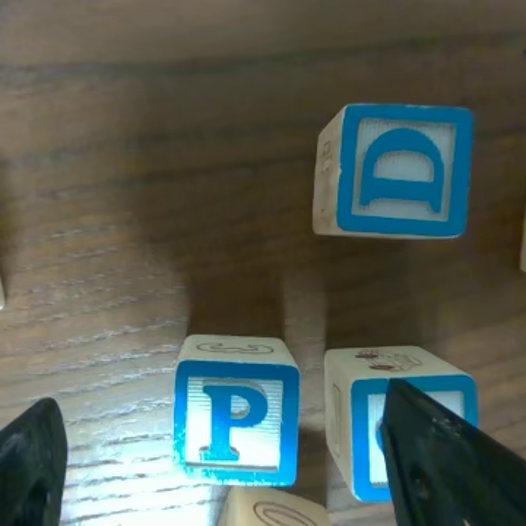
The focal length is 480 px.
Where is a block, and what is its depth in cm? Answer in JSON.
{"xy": [235, 414], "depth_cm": 11.3}
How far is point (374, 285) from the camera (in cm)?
14.2
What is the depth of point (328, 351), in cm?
14.1
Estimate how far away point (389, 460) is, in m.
0.085
